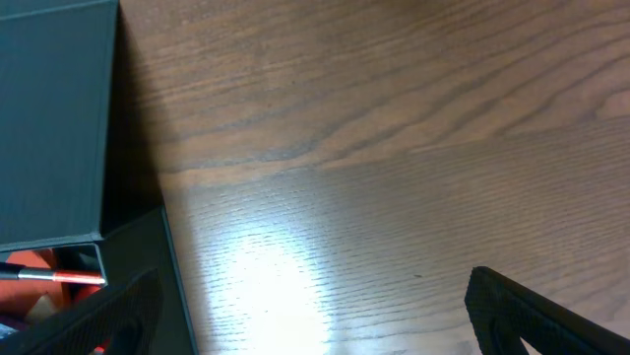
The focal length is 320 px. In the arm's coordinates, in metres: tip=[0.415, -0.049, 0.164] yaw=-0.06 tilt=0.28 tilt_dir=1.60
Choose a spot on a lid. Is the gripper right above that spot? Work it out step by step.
Lid: pixel (55, 31)
Where the gripper would land: (318, 185)
Gap right in the image: about -0.203 m
Gap up in the image: about 0.122 m
Image right, in the arm's axes = (cos(yaw), sin(yaw)) = (cos(-0.06), sin(-0.06)) = (0.998, -0.060)
Image up, in the arm's axes = (-sin(yaw), cos(yaw)) = (0.060, 0.998)
Move = gap right * image right + gap up * image up = -0.203 * (0.998, -0.060) + 0.122 * (0.060, 0.998) = (-0.195, 0.134) m
New position = tip + move = (0.415, -0.049) + (-0.195, 0.134) = (0.220, 0.085) m
Distance to move = sqrt((-0.195)^2 + 0.134^2) = 0.237 m
Lined up (within 0.02 m)? 0.237 >= 0.02, so no
